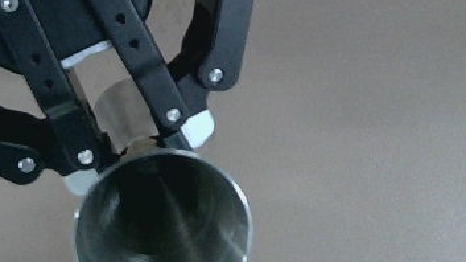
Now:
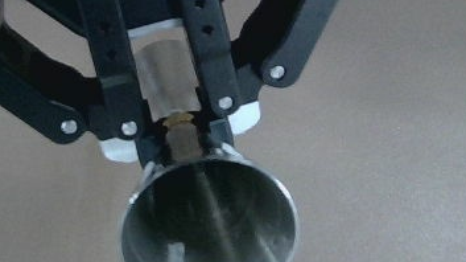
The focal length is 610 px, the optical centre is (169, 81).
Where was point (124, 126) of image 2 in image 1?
[80, 155]
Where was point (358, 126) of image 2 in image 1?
[348, 138]
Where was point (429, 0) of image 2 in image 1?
[388, 3]
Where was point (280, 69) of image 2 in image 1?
[218, 72]
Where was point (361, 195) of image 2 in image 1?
[367, 207]
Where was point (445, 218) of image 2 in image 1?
[459, 216]
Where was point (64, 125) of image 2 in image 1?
[20, 164]
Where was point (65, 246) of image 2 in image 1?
out of view
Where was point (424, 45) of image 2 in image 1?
[393, 47]
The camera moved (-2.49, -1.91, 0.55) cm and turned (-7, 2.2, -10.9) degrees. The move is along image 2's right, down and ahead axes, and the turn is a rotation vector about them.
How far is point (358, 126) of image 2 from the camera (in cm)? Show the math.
In image 1: (348, 138)
Lens distortion: small
Without the rotation = (348, 138) rotated by (7, -2.2, 10.9) degrees = (315, 94)
Shift in x = 315 - 358 = -43 px
Pixels from centre = 315 - 169 = 146 px
Depth = (focal length × move right - pixels from centre × move ahead) / shift = (610 × (-2.49) - 146 × 0.55) / (-43) = (-1518.9 - 80.3) / (-43) = -1599.2 / (-43) = 37.2 cm
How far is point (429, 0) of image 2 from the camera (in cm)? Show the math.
In image 1: (388, 3)
Lens distortion: small
Without the rotation = (388, 3) rotated by (7, -2.2, 10.9) degrees = (384, -31)
Shift in x = 384 - 429 = -45 px
Pixels from centre = 384 - 169 = 215 px
Depth = (focal length × move right - pixels from centre × move ahead) / shift = (610 × (-2.49) - 215 × 0.55) / (-45) = (-1518.9 - 118.25) / (-45) = -1637.15 / (-45) = 36.4 cm
